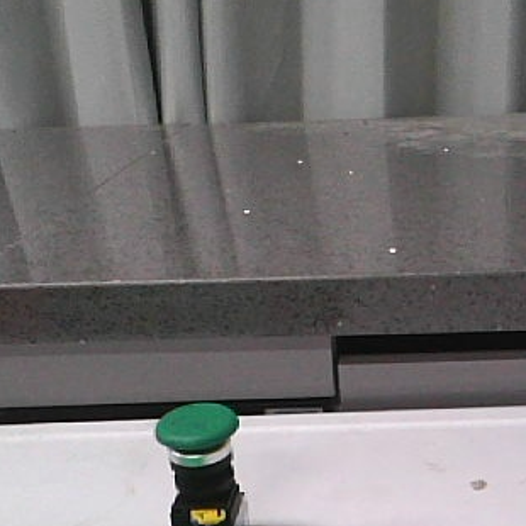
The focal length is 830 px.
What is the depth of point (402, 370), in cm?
55.6
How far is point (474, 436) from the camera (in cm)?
52.7
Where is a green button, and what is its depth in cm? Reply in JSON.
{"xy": [194, 428], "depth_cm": 39.2}
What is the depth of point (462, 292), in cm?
51.3
